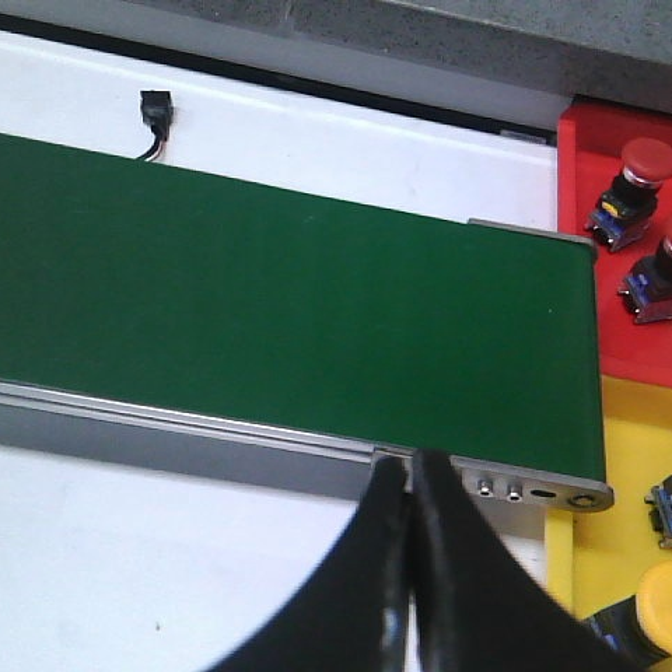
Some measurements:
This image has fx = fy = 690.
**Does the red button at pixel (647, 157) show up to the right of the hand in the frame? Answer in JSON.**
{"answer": true}

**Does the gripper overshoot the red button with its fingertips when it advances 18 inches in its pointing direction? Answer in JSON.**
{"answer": true}

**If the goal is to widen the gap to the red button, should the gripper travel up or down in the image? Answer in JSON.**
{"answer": "down"}

